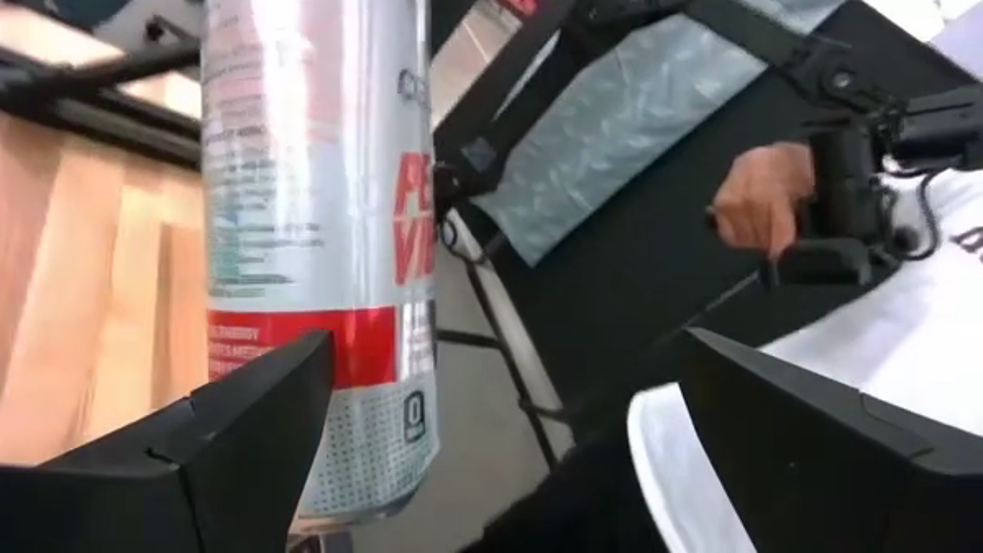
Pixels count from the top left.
Query: Which direction along the image's vertical axis must the gripper shift to point at the can?
Result: Up.
Query: find the forward offset of the can from the fingertips along the tool axis
Result: About 2.4 cm.
Query: How much left-right adjustment before the fingers are lined up with the can?
Result: Left by 4.3 cm.
